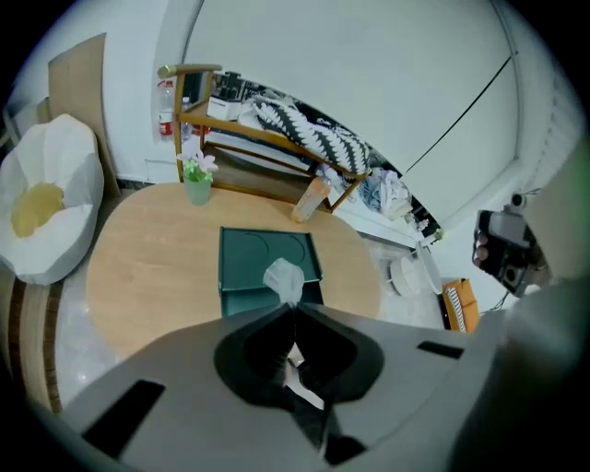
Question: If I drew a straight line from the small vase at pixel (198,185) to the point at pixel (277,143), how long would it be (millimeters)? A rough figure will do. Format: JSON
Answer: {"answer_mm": 251}

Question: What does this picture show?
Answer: A gripper holds a crumpled whitish item over a dark green box on a light wooden table, seen through a wide-angle camera.

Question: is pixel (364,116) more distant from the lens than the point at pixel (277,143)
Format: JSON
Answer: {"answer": true}

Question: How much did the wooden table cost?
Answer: The photo can't show what the table cost.

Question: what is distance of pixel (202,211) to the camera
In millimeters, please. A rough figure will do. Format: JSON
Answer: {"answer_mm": 380}

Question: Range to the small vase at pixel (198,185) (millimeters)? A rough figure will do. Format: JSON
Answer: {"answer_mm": 318}

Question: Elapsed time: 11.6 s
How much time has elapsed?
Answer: 11.6 s have elapsed.

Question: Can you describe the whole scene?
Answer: A rounded wooden table holds a dark green box, a small pot of pink flowers and an orange-tinted bottle, with a gripper reaching in from below. Behind the table is a wooden-framed piece of furniture with a black and white patterned fabric and other clutter. A white seat with a yellow cushion is on the left, and a hand holding a dark device is on the right.

